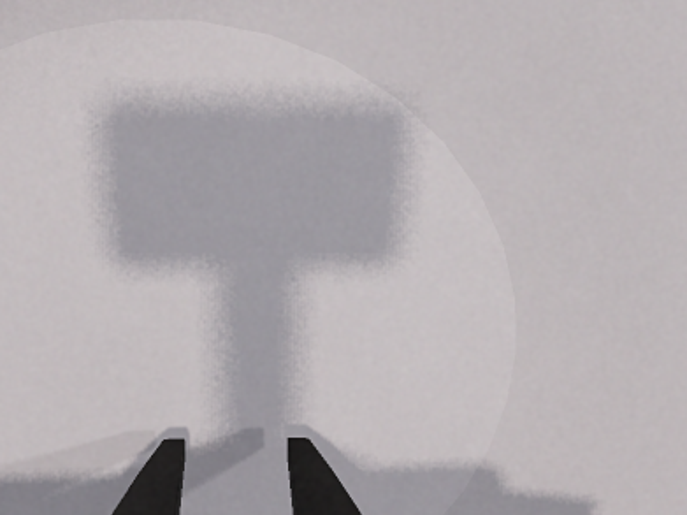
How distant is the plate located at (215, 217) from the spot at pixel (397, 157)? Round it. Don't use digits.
three centimetres

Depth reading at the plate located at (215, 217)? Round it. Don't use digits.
eleven centimetres

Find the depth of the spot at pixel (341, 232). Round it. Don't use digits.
twelve centimetres

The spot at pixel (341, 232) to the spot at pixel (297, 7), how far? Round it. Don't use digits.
four centimetres

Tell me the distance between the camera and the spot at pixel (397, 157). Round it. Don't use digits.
eleven centimetres

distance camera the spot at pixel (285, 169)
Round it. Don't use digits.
eleven centimetres

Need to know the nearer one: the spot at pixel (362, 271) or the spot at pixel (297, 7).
the spot at pixel (297, 7)

